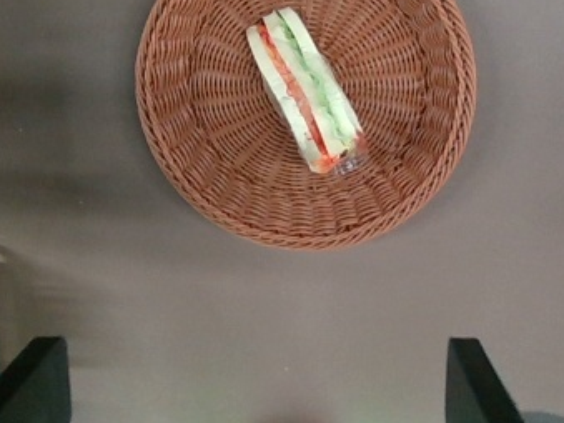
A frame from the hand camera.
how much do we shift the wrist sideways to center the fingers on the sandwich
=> Right by 0.7 centimeters.
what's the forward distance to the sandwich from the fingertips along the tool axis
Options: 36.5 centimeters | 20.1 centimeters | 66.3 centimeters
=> 36.5 centimeters
